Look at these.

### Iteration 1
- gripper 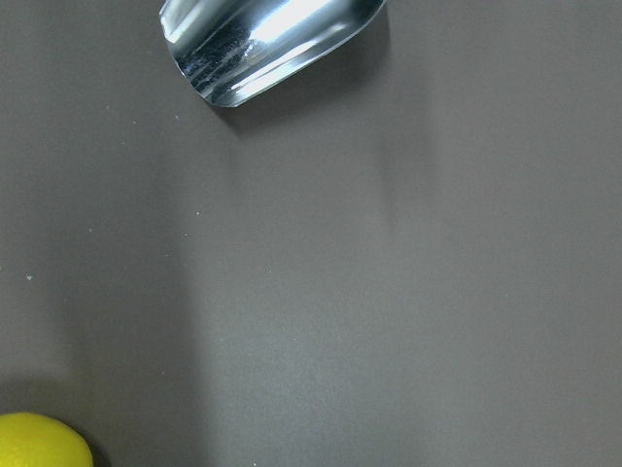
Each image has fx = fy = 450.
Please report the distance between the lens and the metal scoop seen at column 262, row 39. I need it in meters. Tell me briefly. Maybe 0.267 m.

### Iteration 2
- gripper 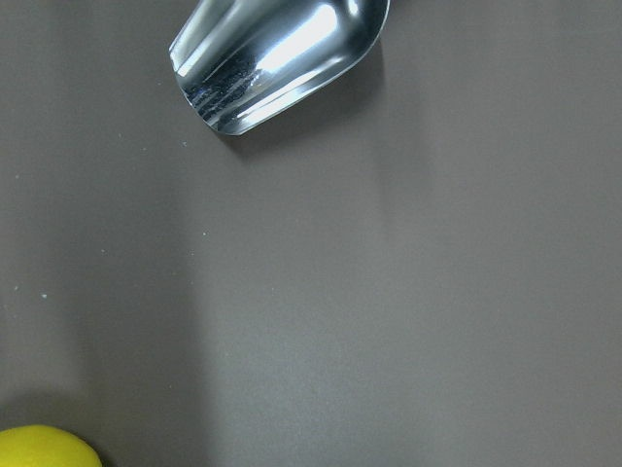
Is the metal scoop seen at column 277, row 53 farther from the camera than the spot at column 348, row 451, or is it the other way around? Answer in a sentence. It would be the spot at column 348, row 451.
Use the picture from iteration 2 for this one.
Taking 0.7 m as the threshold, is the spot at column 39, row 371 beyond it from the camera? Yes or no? No
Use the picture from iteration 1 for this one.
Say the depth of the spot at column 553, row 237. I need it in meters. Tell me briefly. 0.310 m.
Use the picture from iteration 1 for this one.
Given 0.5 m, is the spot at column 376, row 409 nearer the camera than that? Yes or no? Yes
